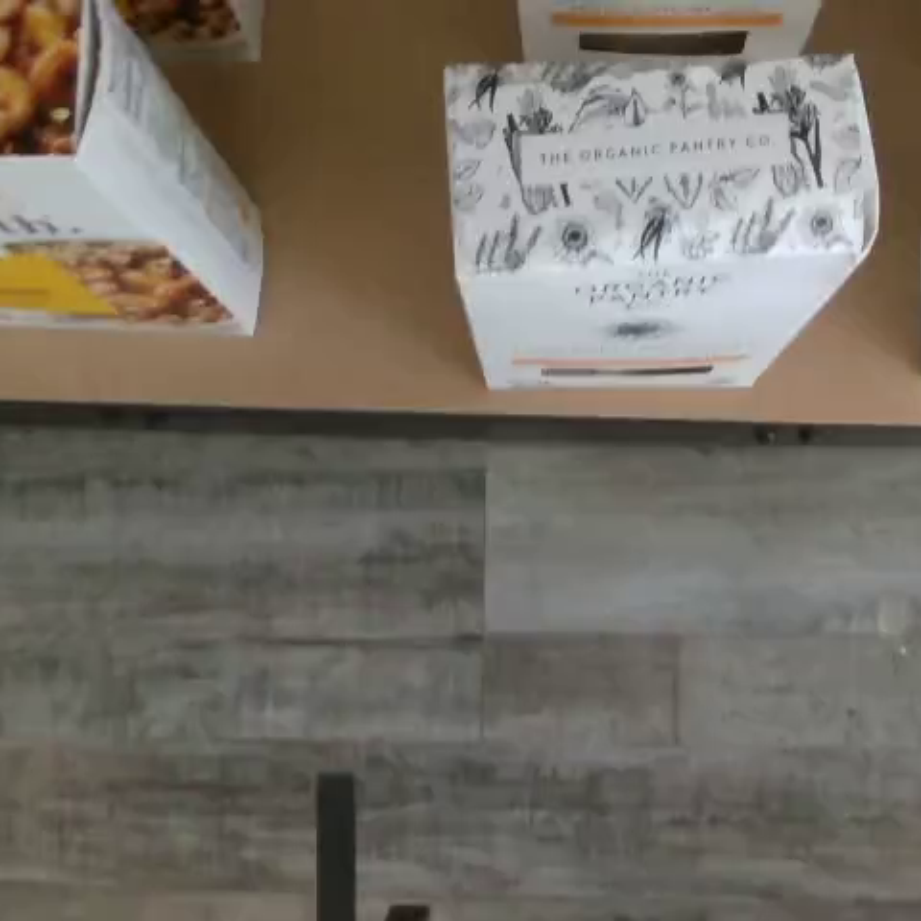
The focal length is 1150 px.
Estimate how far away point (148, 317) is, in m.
0.482
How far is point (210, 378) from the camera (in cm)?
52.0
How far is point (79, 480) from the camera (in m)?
0.592
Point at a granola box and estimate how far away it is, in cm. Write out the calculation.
Location: (555, 39)
Endpoints: (522, 30), (810, 30)
Apparent size = 810 - 522 = 288 px
Actual size: about 11.8 cm
Depth = focal length * actual size / apparent size = 1150 * 11.8 / 288 = 47.1 cm
